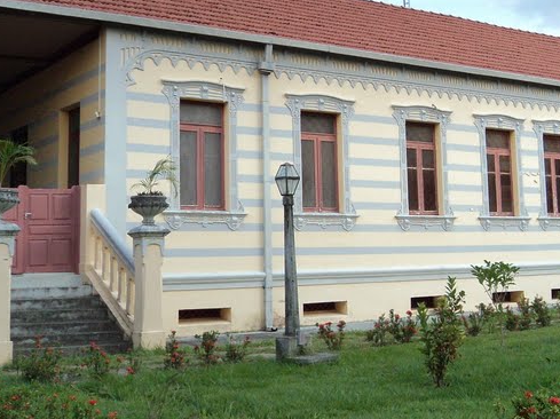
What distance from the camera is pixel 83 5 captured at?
14617 mm

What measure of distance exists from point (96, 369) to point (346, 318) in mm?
7414

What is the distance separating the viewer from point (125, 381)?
9.54 meters

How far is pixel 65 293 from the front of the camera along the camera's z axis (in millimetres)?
14173

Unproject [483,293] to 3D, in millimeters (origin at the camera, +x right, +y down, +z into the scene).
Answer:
(4133, 1716, 18745)

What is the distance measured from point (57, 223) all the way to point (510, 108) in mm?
9800

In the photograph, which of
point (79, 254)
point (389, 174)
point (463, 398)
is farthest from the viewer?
point (389, 174)

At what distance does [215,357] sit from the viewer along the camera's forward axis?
11.5 m

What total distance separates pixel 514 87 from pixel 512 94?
0.57 ft

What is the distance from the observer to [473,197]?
18.8 meters

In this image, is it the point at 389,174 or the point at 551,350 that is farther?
the point at 389,174

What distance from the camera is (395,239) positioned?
17.6 metres

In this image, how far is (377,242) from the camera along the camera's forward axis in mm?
17391

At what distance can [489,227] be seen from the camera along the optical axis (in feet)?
62.4

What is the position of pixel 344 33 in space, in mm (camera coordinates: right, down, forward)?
(1228, -3396, 17764)

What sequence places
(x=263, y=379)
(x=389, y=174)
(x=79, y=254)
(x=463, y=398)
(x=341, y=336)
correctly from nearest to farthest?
(x=463, y=398), (x=263, y=379), (x=341, y=336), (x=79, y=254), (x=389, y=174)

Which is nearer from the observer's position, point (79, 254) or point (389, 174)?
point (79, 254)

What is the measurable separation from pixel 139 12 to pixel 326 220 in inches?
192

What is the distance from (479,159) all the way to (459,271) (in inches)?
93.9

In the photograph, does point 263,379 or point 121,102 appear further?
point 121,102

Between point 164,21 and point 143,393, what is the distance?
25.5ft

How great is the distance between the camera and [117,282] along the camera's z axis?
14.0 m

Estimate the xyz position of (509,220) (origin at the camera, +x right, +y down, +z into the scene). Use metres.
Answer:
(4.82, 0.25, 19.29)
